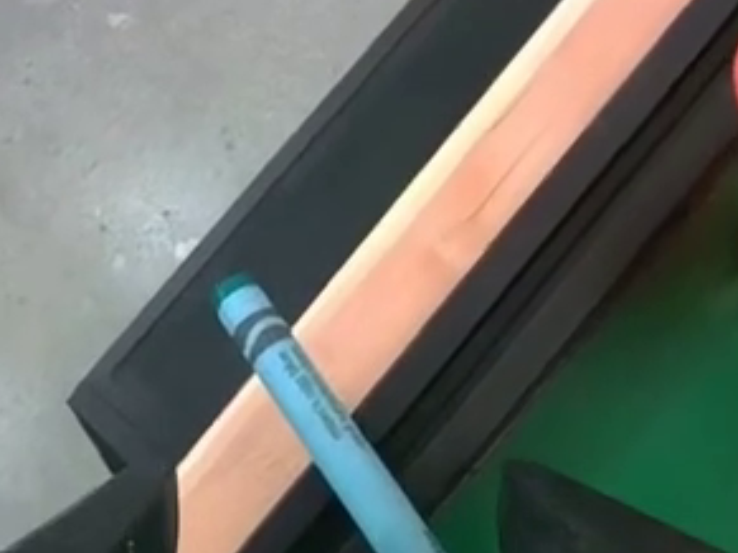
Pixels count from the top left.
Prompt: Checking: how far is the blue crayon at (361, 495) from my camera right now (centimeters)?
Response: 12.5 cm.

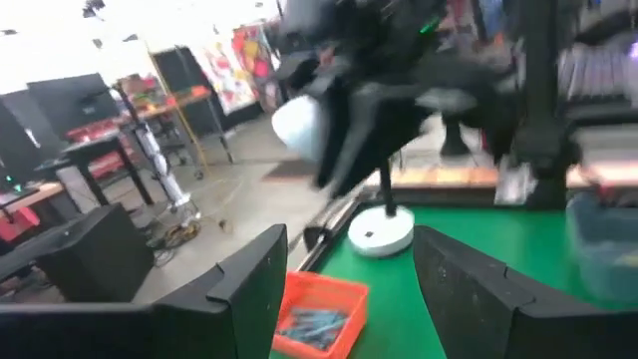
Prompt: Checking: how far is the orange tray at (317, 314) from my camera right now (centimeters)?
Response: 48.5 cm.

